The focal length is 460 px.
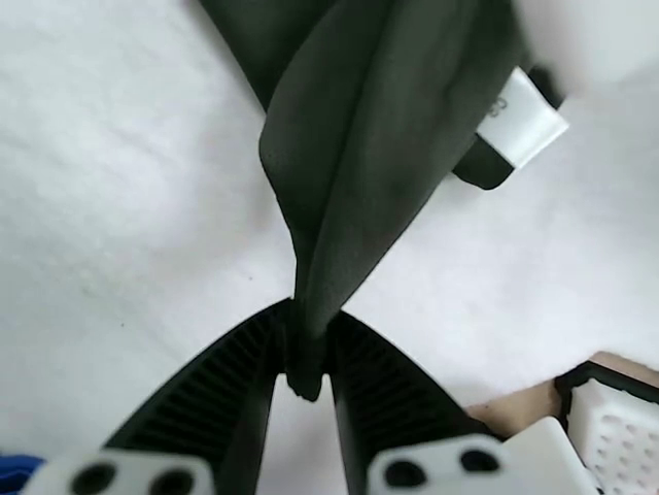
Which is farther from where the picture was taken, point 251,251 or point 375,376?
point 251,251

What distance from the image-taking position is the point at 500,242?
0.166m

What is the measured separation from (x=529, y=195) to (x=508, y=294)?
0.125 ft

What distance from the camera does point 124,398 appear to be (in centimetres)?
19.6

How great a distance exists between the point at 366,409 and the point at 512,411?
13.2 cm

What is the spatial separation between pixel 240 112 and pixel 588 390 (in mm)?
168

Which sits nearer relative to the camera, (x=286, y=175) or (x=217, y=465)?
(x=217, y=465)

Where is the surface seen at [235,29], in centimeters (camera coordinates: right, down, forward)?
(-2.8, -6.5, 13.8)

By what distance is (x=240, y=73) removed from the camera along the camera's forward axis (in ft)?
0.479

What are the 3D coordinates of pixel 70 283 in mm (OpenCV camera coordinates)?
(-97, 13, 175)

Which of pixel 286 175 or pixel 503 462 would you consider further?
pixel 286 175

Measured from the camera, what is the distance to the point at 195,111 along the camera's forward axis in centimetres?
15.1

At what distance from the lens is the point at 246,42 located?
5.46 inches

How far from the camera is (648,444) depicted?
0.182 m

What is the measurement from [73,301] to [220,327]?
2.22 inches

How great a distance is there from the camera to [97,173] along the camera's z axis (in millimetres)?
159

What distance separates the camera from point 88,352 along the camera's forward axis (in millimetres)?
187
